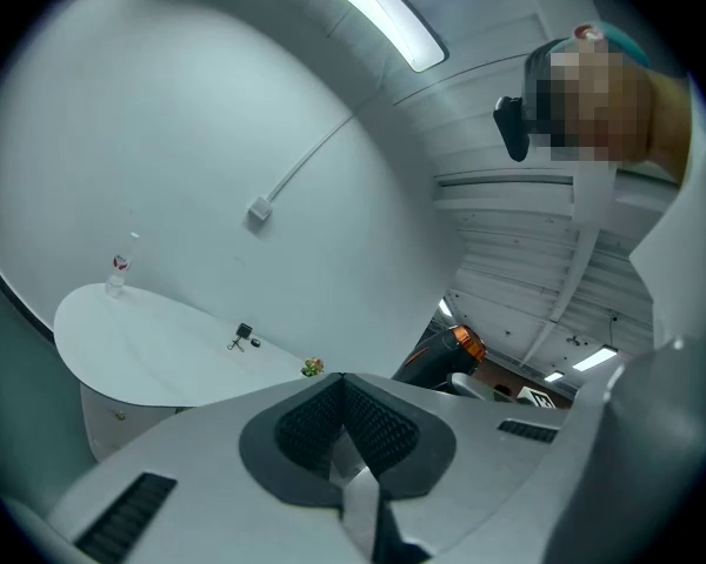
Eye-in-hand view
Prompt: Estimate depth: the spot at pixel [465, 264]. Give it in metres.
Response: Roughly 2.418 metres

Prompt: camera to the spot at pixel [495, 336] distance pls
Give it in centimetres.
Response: Roughly 388.7 centimetres

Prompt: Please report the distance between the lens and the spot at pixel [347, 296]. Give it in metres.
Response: Roughly 1.184 metres

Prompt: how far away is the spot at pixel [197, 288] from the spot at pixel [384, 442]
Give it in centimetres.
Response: Roughly 95.2 centimetres

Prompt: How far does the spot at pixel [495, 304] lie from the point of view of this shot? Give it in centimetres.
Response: Roughly 263.3 centimetres

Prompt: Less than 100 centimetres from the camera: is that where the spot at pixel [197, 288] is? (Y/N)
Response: Y

